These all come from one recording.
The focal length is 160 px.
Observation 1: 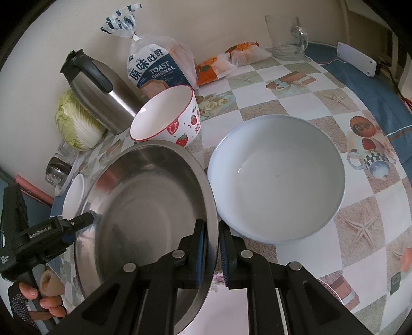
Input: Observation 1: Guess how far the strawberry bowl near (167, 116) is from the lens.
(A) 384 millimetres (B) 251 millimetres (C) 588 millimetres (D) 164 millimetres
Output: (B) 251 millimetres
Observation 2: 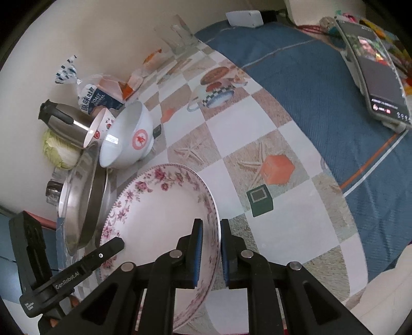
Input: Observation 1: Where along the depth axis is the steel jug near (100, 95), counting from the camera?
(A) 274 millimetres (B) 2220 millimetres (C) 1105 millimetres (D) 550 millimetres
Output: (A) 274 millimetres
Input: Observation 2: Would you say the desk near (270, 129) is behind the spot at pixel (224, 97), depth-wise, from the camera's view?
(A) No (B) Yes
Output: (A) No
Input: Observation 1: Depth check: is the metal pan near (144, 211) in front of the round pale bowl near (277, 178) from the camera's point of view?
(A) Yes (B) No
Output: (B) No
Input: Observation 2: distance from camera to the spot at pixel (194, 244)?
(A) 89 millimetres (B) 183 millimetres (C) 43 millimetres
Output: (A) 89 millimetres
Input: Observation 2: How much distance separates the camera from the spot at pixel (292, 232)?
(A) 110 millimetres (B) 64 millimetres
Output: (A) 110 millimetres
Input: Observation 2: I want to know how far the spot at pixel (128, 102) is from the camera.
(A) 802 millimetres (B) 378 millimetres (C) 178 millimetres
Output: (B) 378 millimetres
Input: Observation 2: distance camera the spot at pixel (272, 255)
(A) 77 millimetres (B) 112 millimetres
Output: (B) 112 millimetres
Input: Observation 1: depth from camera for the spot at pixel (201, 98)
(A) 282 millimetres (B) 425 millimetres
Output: (A) 282 millimetres
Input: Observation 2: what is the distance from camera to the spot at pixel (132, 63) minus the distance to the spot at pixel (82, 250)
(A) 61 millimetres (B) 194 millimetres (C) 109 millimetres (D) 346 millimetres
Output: (C) 109 millimetres
